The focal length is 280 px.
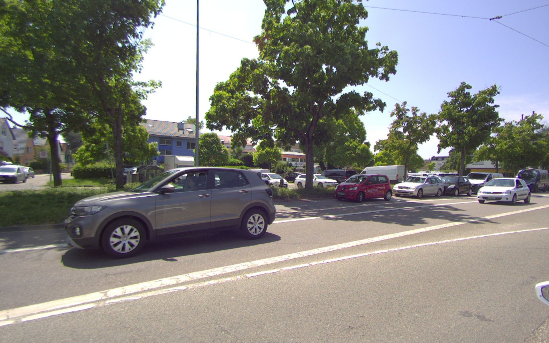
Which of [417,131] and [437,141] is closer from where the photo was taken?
[417,131]

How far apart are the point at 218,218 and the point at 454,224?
6.72 m

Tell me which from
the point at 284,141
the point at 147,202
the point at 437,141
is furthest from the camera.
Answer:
the point at 437,141

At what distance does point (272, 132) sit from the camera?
19455 millimetres

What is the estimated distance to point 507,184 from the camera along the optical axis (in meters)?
15.5

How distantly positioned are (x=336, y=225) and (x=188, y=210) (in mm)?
4199

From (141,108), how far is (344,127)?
124 feet

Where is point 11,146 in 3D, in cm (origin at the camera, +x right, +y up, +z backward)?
(-5897, 584, -6269)

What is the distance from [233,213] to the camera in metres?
5.92

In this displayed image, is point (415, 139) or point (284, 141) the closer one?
point (284, 141)

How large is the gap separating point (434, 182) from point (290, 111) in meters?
12.7

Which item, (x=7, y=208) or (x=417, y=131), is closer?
(x=7, y=208)

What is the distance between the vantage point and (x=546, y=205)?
528 inches

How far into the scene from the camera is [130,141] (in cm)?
3062

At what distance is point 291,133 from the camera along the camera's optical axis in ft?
58.7

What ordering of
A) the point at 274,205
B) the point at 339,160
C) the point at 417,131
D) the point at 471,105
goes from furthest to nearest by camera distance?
the point at 339,160 → the point at 471,105 → the point at 417,131 → the point at 274,205

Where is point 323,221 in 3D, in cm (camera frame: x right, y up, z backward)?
(141, -137, -844)

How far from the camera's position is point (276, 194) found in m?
6.47

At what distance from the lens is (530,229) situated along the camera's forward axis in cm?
763

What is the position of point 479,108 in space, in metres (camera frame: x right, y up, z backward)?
(18.79, 5.79, -26.11)

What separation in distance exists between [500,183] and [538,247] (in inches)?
491

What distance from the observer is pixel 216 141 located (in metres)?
39.5

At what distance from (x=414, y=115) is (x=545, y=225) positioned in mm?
15231
